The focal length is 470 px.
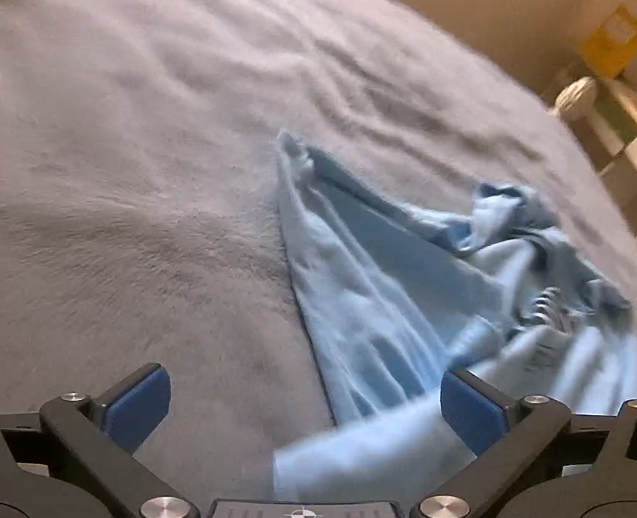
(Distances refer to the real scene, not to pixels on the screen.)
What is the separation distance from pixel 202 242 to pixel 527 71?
1824 millimetres

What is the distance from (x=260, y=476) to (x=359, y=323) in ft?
0.32

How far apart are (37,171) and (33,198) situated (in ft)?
0.06

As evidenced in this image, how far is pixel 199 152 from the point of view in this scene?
27.7 centimetres

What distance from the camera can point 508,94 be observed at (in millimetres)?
817

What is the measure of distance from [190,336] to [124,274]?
0.04 m

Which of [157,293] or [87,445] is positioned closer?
[87,445]

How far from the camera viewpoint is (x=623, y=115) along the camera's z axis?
133.3 centimetres

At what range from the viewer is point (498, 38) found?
1.54 meters

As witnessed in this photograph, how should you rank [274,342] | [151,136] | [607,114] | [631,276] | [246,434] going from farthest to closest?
[607,114]
[631,276]
[151,136]
[274,342]
[246,434]

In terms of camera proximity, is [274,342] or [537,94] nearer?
[274,342]

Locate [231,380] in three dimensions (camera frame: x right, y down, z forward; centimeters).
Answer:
(-3.8, 5.3, 20.2)

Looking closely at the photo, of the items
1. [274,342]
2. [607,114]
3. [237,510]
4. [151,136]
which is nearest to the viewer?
[237,510]

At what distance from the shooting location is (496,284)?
32.0 cm

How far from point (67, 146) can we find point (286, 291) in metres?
0.14

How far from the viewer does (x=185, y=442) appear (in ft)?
0.58

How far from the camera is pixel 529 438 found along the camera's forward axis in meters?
0.08

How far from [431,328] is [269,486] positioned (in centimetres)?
14.0

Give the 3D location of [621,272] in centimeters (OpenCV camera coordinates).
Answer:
(45.6, 1.9, 61.0)

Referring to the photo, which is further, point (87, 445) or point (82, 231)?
point (82, 231)

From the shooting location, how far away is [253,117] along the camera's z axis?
327 millimetres

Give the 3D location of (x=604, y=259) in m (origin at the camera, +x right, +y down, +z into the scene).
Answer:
(0.407, 0.000, 0.587)

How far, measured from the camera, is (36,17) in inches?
10.74
